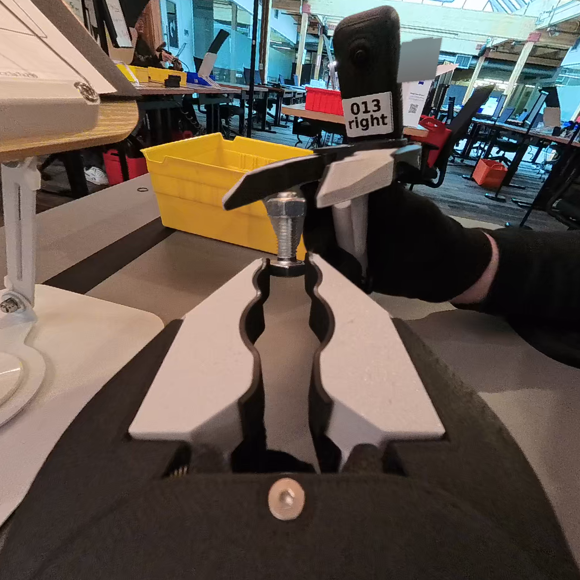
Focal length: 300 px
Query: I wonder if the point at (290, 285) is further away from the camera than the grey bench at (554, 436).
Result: yes
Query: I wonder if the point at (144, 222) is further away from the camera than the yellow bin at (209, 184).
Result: yes
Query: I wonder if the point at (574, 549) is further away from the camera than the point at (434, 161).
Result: no
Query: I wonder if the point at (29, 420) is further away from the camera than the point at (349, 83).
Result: no
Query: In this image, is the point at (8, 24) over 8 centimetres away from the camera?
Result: yes
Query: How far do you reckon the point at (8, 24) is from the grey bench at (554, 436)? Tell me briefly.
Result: Best guess: 44.7 centimetres.
